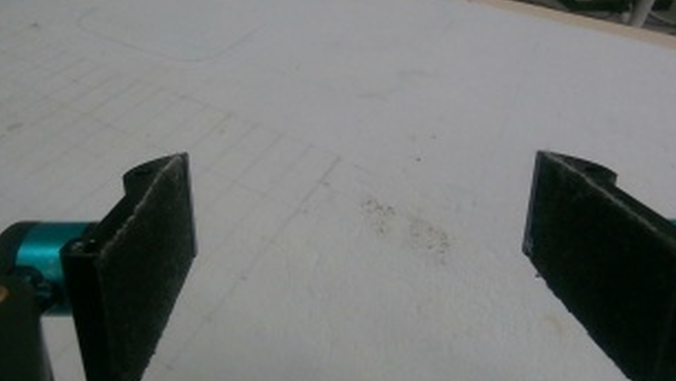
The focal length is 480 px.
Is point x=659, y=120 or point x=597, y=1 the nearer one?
point x=659, y=120
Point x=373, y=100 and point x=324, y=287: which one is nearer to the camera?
point x=324, y=287
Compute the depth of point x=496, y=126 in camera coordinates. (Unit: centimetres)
30.5
